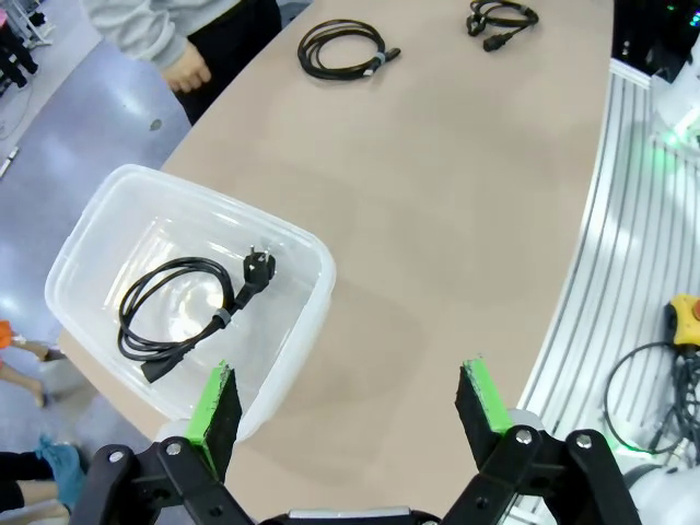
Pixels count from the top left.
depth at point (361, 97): 567 mm
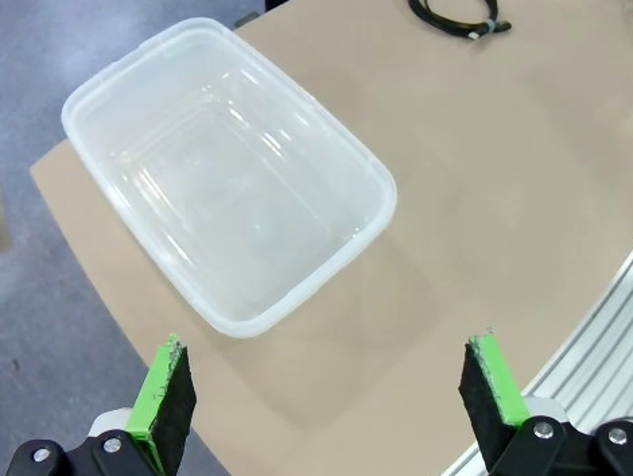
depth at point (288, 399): 473 mm
